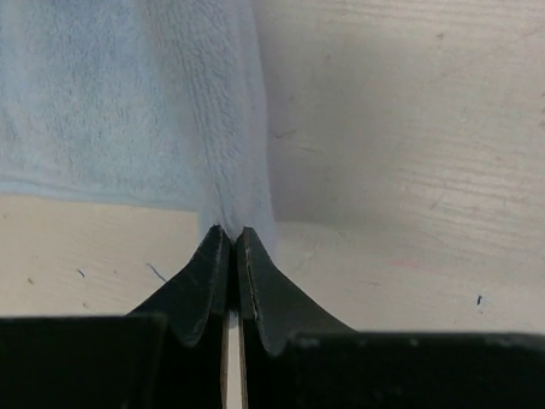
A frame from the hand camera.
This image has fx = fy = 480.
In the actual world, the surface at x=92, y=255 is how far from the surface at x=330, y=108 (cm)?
That's roughly 13.4 cm.
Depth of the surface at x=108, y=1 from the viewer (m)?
0.171 m from the camera.
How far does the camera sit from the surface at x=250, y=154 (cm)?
Depth: 14.8 cm.
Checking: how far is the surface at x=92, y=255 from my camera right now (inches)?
8.9 in or so.
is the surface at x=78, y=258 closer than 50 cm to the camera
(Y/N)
Y.
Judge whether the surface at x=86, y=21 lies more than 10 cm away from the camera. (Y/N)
Y.
